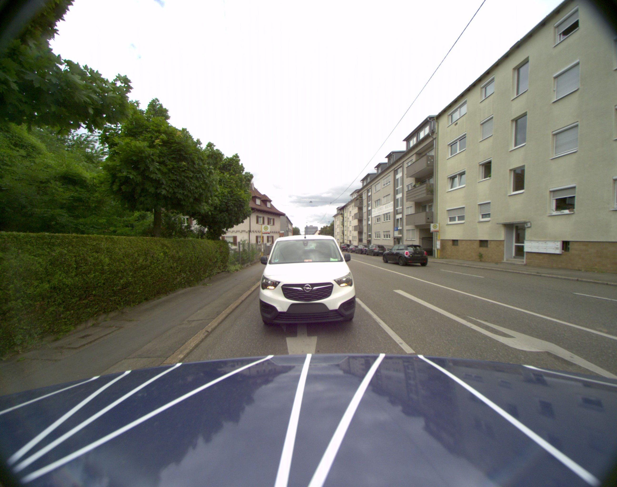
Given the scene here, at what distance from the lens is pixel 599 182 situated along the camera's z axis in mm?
9440

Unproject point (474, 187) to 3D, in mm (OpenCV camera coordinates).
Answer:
(12413, -4361, 16296)

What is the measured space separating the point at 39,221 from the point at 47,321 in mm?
7670

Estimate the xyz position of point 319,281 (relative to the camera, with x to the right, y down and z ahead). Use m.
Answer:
(0.17, 0.61, 3.71)

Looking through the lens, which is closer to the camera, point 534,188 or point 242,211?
point 242,211

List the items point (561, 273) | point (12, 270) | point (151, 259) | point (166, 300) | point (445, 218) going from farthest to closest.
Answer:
point (445, 218)
point (561, 273)
point (166, 300)
point (151, 259)
point (12, 270)

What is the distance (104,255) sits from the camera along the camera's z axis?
13.4ft

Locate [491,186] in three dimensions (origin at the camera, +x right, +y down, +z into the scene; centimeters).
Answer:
(1247, -407, 1486)

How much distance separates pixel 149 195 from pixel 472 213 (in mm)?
19891

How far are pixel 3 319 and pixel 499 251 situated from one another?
792 inches

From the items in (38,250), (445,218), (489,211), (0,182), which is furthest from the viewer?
(445,218)

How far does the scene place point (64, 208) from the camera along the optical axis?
26.8 feet

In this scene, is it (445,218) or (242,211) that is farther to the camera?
(445,218)

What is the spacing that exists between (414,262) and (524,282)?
15.7 feet

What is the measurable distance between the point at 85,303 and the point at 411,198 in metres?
26.1

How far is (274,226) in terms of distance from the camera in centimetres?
3537

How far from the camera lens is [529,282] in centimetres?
875

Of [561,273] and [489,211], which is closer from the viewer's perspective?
[561,273]

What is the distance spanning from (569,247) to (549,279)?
2862 mm

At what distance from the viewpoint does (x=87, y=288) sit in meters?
3.65

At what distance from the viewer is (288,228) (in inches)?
2479

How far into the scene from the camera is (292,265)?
588 cm

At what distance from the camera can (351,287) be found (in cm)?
388
